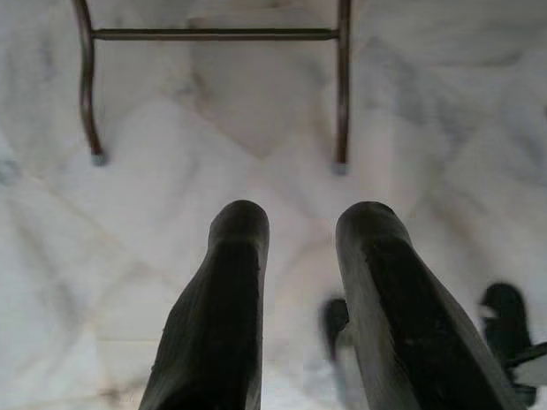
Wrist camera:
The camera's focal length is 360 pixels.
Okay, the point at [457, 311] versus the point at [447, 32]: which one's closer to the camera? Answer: the point at [457, 311]
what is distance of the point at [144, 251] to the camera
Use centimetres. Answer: around 65.1 cm
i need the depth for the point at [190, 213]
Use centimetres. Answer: around 65.0 cm
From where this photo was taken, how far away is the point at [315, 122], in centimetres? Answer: around 64.4 cm
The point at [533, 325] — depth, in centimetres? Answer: around 59.2 cm
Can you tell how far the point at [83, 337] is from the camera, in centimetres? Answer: around 64.9 cm
